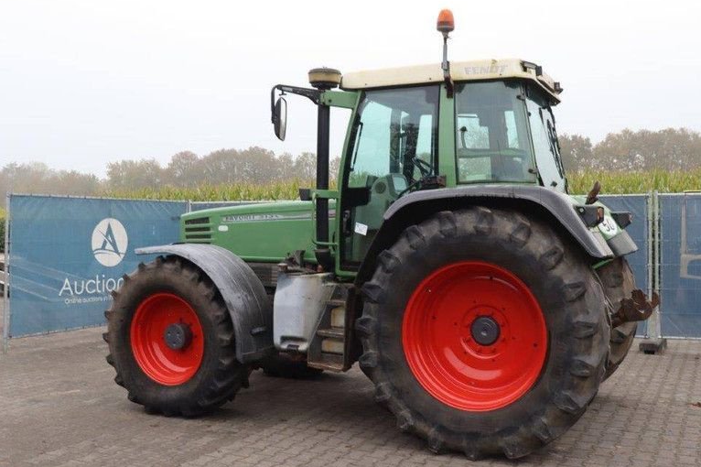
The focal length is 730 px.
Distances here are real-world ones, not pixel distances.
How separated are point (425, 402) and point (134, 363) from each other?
8.30ft

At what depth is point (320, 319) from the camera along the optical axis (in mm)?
5552

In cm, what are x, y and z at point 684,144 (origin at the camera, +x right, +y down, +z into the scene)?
(1694, -452, 3652)

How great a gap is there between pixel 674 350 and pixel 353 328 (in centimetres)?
584

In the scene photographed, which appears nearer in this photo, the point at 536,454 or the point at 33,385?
the point at 536,454

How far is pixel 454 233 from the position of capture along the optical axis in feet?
15.6

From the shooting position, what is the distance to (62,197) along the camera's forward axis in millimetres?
9470

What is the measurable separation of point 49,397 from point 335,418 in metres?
2.63

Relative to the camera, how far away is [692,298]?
919 centimetres

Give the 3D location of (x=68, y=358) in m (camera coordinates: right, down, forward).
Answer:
(-3.27, 1.45, 8.69)

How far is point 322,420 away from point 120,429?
1.51 m

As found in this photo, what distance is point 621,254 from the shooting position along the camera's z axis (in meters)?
5.98

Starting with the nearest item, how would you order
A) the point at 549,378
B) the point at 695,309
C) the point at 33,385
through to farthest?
the point at 549,378, the point at 33,385, the point at 695,309

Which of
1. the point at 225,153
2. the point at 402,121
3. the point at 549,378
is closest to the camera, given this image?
the point at 549,378

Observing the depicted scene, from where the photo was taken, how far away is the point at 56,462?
4.75 metres

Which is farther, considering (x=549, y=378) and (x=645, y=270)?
(x=645, y=270)

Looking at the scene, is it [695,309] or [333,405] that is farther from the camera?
[695,309]

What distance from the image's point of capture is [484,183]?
16.8ft

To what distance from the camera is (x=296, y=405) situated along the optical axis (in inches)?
250

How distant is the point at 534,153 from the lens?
204 inches

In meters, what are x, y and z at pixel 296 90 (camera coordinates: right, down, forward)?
(-0.42, -1.12, 5.73)

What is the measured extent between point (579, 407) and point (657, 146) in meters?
35.6

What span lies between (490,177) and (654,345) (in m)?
5.10
